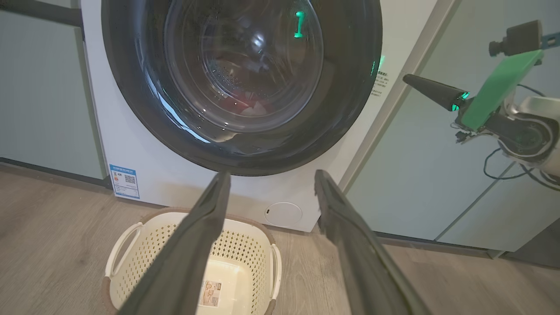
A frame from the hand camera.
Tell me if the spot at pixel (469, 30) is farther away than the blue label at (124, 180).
No.

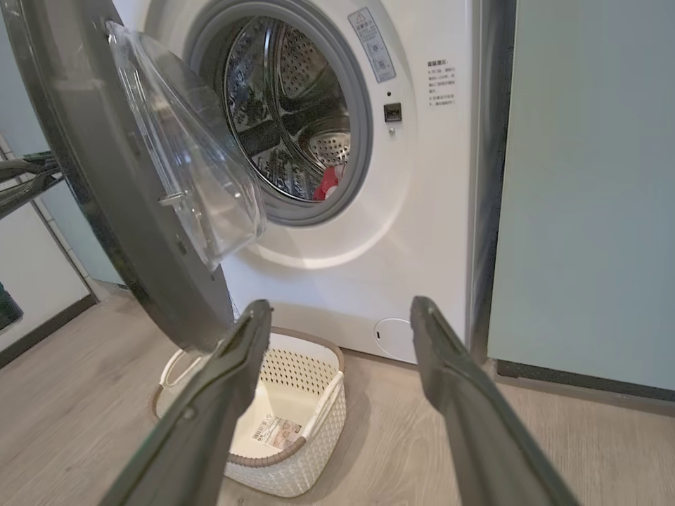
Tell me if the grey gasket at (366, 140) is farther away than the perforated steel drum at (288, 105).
No.

